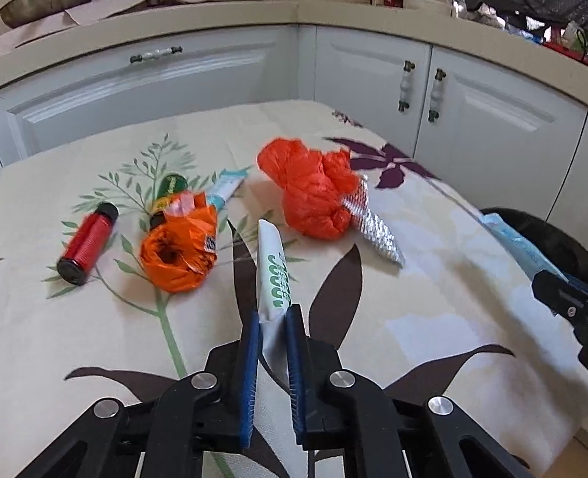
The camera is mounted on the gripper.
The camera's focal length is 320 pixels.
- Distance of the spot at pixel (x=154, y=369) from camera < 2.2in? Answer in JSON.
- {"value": false}
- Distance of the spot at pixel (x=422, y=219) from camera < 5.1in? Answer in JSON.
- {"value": false}
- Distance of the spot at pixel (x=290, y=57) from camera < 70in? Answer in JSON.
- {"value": true}
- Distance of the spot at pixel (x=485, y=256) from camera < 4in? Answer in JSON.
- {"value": false}
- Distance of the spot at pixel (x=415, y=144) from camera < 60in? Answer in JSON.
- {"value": true}
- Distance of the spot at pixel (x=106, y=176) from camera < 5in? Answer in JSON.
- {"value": false}
